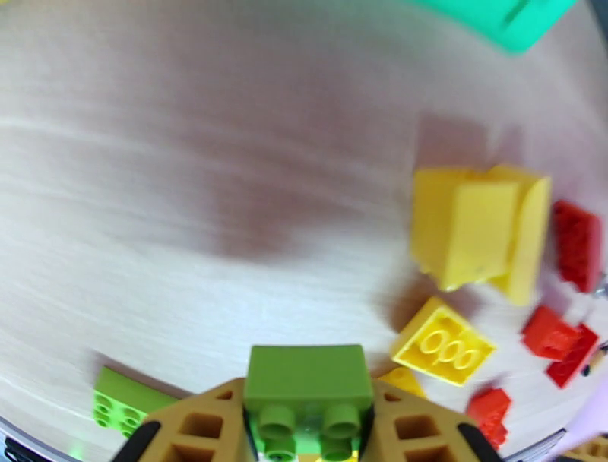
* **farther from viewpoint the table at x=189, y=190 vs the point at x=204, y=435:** table at x=189, y=190
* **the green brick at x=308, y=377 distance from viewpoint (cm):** 7.4
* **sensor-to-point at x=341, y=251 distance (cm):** 13.2
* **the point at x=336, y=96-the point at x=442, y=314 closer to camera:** point at x=336, y=96
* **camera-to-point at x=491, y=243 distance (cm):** 10.7
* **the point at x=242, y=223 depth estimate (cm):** 12.1
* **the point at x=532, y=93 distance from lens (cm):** 12.0
